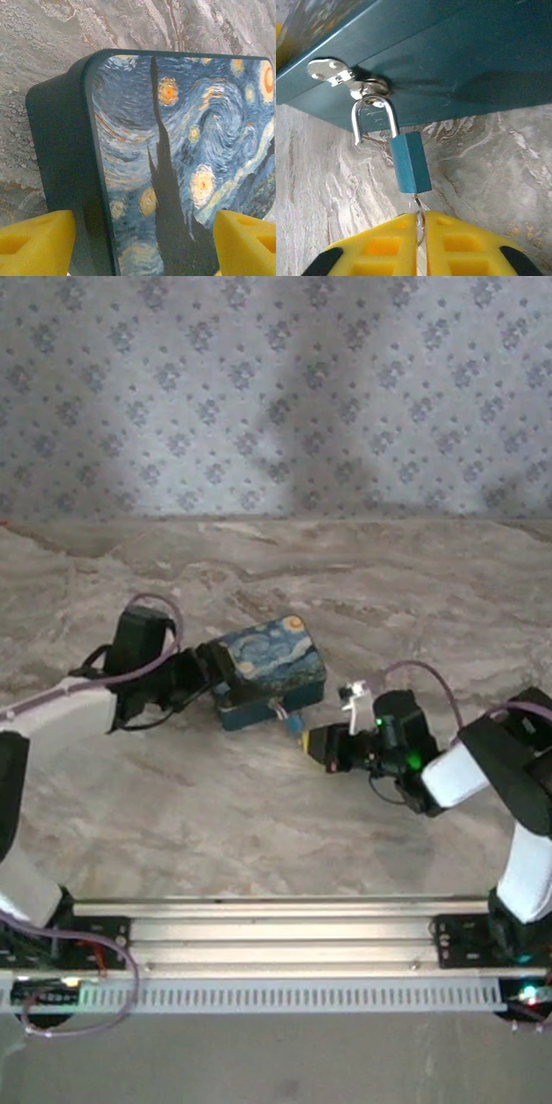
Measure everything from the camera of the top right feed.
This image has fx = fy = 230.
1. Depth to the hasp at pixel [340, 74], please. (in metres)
Roughly 0.094 metres.
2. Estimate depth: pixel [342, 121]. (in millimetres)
Roughly 161 millimetres.
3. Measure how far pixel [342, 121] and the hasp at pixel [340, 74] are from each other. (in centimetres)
Roughly 7.2 centimetres.
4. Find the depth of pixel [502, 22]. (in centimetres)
Roughly 6.0 centimetres.
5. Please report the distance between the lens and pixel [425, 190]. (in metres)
Roughly 0.090 metres.
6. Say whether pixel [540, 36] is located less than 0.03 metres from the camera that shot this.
No.
